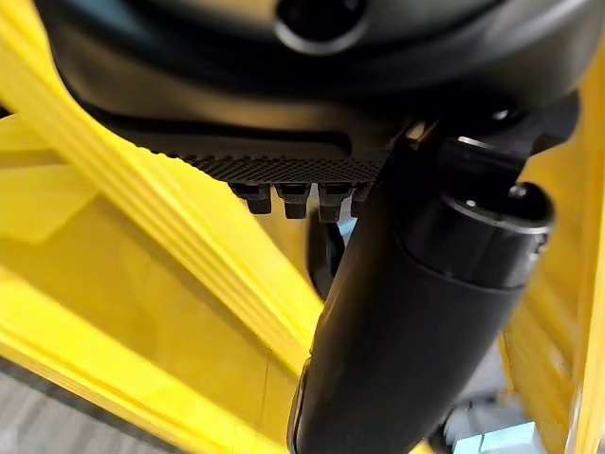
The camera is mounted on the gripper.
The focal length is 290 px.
Need depth of the point at (188, 50) from the camera.
a) 1.6 cm
b) 2.9 cm
c) 5.1 cm

c

What distance is the point at (66, 370) from the camera at?
a) 46.4 cm
b) 67.8 cm

a

When you look at this picture and think about how far things are from the camera, which would you say is nearer, the point at (174, 114) or the point at (325, 417)?
a) the point at (325, 417)
b) the point at (174, 114)

b

What's the camera depth reading for the point at (529, 129)?
a) 8.5 cm
b) 3.3 cm
c) 5.3 cm

c

How far away does the point at (421, 311) sit from the point where this was shot?
a) 3.2 cm
b) 11.6 cm
c) 1.7 cm
d) 6.1 cm

d

